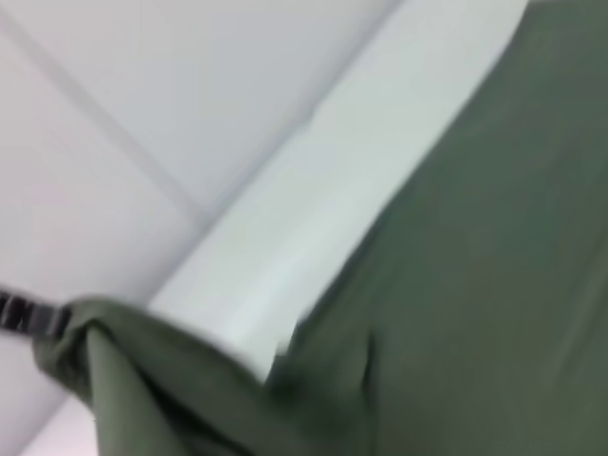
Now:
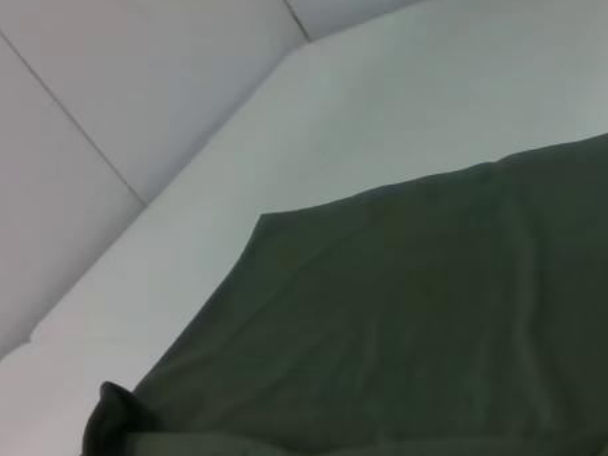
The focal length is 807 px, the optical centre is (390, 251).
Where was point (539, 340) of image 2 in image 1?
out of view
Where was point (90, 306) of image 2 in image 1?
[355, 114]
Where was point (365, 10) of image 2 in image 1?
out of view
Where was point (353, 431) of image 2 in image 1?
out of view
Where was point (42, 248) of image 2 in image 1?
[310, 59]
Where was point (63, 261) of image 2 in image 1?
[327, 72]
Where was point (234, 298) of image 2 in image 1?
[495, 104]
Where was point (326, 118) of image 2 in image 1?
out of view
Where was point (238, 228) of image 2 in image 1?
[494, 37]
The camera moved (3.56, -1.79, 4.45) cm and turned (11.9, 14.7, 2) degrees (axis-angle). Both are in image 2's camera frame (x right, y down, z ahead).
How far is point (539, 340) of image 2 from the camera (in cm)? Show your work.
In image 1: out of view, so can't triangulate
Depth ≈ 43.8 cm
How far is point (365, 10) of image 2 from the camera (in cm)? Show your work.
In image 1: out of view, so can't triangulate
Depth ≈ 112.2 cm
